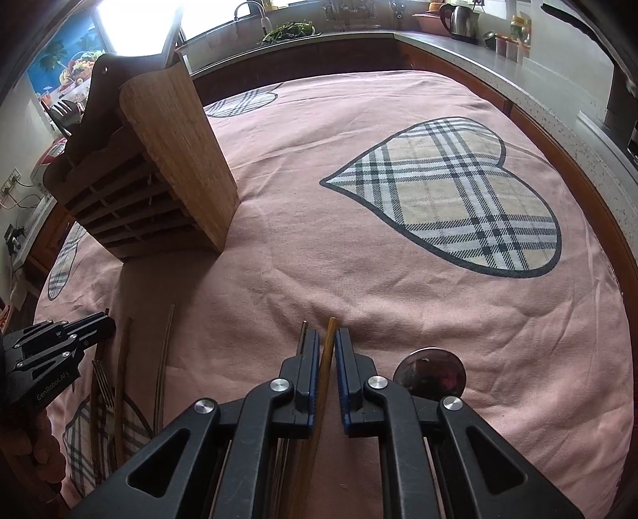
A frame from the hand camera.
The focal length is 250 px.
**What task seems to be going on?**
Picking up or sorting utensils

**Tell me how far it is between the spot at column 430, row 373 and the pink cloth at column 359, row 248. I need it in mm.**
86mm.

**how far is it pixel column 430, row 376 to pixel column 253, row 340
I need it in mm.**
94mm.

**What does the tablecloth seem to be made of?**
It seems to be made of fabric.

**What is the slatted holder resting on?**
The slatted holder is on the table covered with a pink cloth.

